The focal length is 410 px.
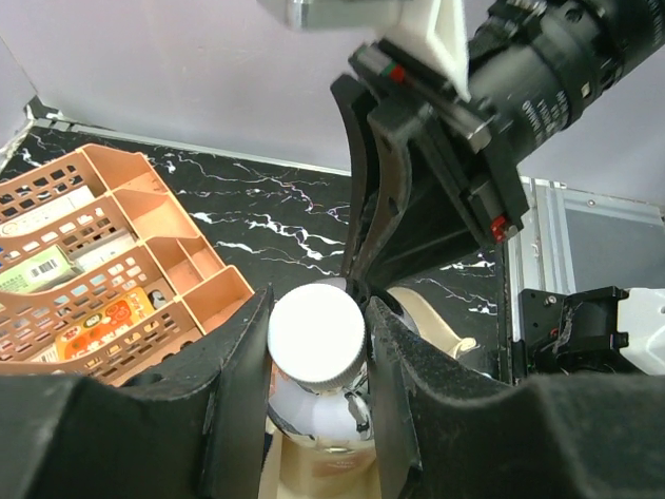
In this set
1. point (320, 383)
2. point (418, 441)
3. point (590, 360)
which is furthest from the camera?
point (590, 360)

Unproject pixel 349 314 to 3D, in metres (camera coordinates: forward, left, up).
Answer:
(0.124, -0.005, -0.020)

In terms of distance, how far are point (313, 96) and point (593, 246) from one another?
44.7cm

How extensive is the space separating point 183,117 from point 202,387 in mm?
623

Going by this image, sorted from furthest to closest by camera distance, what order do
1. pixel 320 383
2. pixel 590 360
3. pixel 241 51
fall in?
pixel 241 51 > pixel 590 360 > pixel 320 383

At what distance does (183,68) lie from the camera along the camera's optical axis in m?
0.539

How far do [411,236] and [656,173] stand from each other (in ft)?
1.899

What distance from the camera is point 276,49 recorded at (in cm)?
49.5

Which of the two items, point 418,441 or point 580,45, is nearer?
point 418,441

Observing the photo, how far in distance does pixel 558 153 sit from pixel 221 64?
477 millimetres

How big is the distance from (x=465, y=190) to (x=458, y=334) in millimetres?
374

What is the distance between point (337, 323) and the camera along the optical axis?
123 millimetres

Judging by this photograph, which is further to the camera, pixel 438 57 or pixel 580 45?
pixel 580 45

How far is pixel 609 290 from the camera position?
15.29 inches

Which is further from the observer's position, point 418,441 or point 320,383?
point 320,383

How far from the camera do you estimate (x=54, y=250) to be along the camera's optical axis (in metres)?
0.437

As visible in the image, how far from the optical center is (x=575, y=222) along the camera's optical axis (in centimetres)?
61.1

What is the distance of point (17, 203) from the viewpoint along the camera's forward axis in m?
0.485

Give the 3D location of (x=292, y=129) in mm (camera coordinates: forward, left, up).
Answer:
(594, 58, 172)

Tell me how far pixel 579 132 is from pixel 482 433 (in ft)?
2.038

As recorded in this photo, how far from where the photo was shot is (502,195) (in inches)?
6.98

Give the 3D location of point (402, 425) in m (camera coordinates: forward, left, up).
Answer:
(0.075, -0.013, -0.032)

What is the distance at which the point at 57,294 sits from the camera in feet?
1.341
